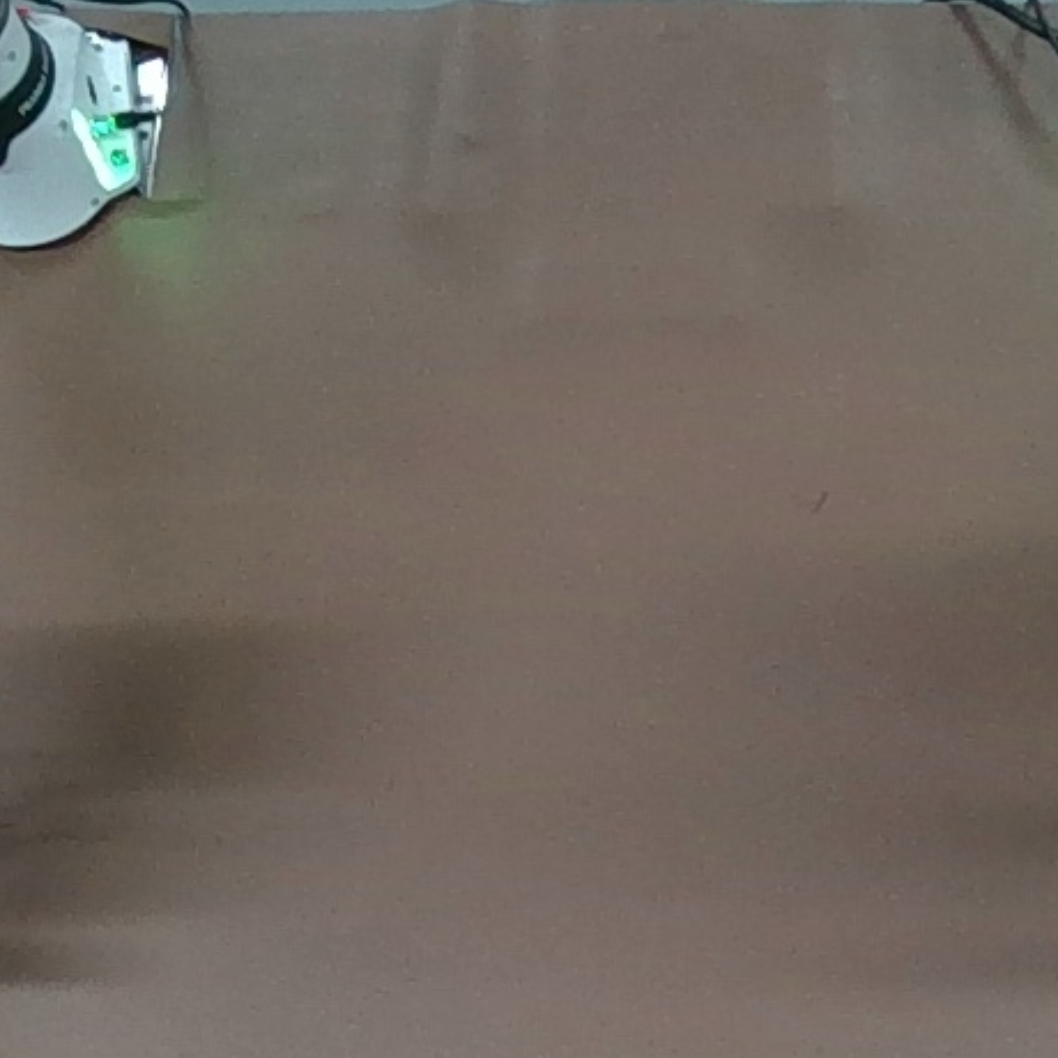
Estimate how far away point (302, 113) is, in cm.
134.3
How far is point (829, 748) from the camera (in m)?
1.12
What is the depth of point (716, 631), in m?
1.16
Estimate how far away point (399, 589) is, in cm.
118.1
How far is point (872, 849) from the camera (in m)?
1.10
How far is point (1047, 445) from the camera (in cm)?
121.1
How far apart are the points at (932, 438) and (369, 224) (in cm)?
51.5
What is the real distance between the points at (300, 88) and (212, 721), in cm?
59.6
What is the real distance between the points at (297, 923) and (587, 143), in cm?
71.0
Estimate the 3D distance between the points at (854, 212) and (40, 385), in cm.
69.5
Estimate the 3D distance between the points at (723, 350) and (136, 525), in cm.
49.1
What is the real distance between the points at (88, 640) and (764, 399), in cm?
56.8
